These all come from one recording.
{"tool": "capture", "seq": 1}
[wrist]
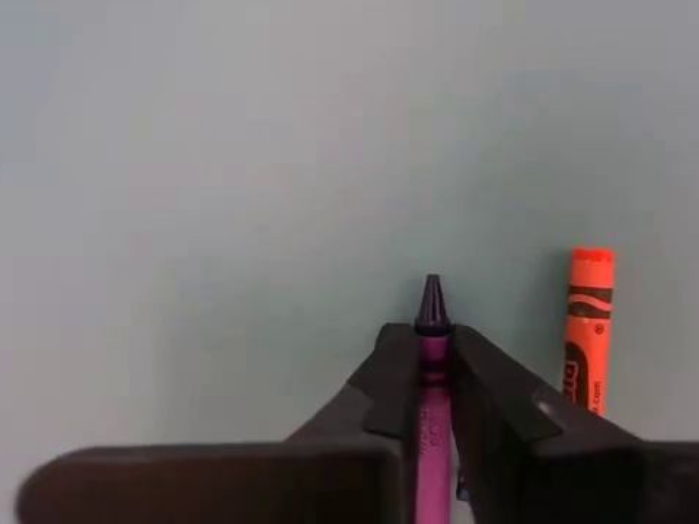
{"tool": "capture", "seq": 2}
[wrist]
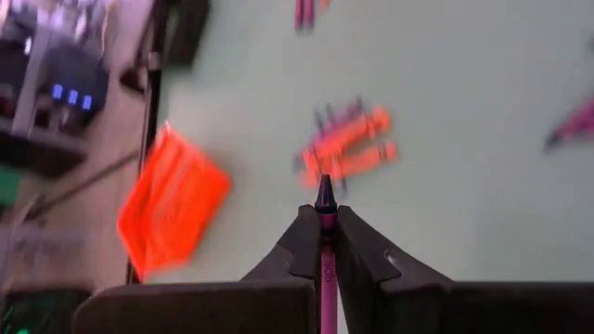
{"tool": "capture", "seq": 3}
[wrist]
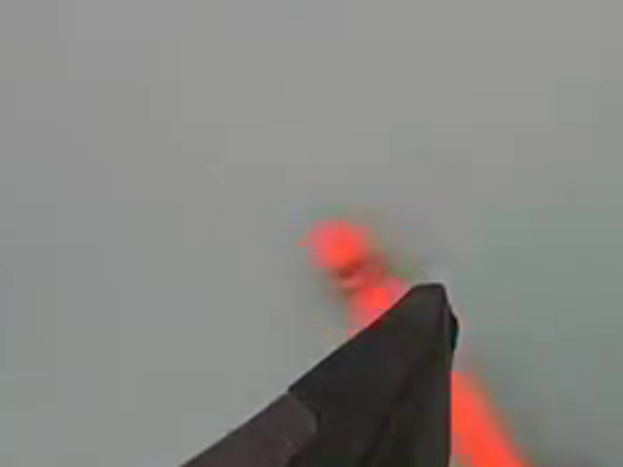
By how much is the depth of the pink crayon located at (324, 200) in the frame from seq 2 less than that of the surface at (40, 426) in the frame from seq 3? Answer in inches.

2.5 inches

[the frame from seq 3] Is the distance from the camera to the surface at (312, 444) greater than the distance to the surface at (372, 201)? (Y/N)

N

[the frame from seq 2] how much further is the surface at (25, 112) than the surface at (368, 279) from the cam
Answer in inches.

94.9 inches

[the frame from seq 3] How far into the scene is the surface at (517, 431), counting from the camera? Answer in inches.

6.0 inches

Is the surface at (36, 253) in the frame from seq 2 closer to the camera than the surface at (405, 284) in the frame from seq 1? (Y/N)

N

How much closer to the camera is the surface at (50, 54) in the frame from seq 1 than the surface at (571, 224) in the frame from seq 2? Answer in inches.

3.3 inches

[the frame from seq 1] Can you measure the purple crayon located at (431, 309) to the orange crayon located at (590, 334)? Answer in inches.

1.3 inches

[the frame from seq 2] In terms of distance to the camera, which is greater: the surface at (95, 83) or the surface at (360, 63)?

The surface at (95, 83)

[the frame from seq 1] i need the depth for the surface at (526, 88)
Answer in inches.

3.6 inches

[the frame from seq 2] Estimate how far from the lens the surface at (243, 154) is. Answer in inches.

14.9 inches

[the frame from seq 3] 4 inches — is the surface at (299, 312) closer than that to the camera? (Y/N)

N

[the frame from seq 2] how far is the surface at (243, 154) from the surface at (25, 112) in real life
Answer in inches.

121.3 inches

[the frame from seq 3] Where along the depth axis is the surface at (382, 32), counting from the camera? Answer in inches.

5.9 inches

